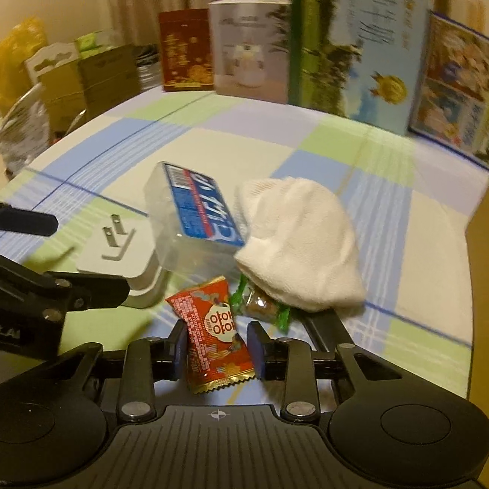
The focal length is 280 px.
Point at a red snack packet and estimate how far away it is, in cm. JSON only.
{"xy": [219, 360], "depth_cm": 13.3}
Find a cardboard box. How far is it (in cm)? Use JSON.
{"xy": [251, 31], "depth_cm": 33.2}
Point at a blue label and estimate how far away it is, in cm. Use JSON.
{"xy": [204, 216], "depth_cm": 18.0}
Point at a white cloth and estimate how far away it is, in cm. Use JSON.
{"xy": [298, 253], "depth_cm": 16.0}
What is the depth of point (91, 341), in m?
0.17
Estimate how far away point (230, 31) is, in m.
0.34
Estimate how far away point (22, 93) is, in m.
0.96
